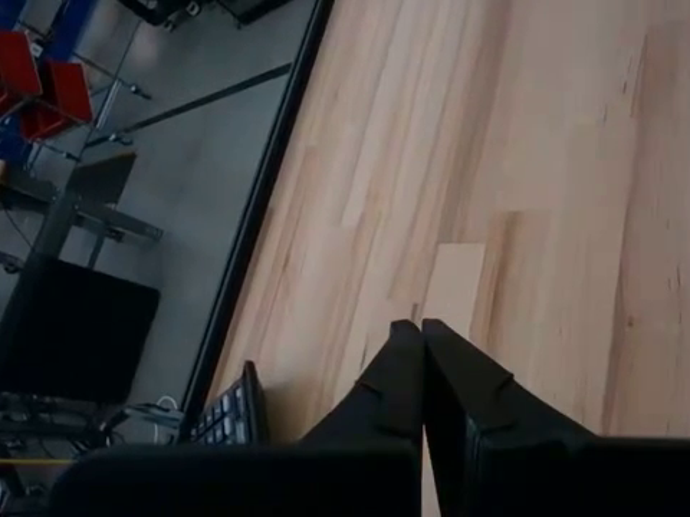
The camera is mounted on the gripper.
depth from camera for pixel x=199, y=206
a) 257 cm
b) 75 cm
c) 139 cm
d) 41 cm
a
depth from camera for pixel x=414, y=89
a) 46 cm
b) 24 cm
a
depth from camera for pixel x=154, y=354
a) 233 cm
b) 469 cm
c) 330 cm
a
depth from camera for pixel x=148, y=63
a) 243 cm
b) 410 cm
b
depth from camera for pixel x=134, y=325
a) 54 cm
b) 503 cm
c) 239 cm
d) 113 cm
c
